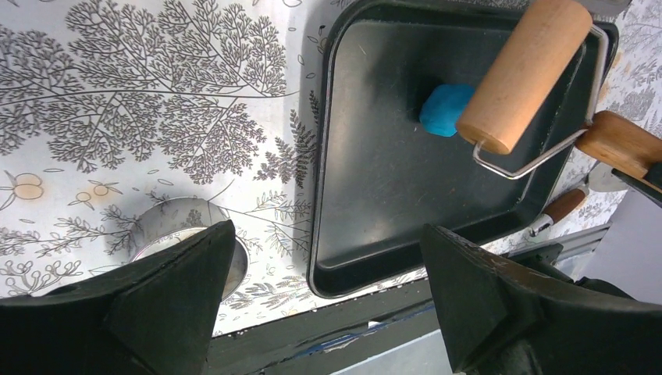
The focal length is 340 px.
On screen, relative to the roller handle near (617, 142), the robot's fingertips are lower.
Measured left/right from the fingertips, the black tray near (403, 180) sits 3 in to the right.
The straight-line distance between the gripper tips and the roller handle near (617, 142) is 8 in.
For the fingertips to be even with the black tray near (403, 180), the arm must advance 5 in.
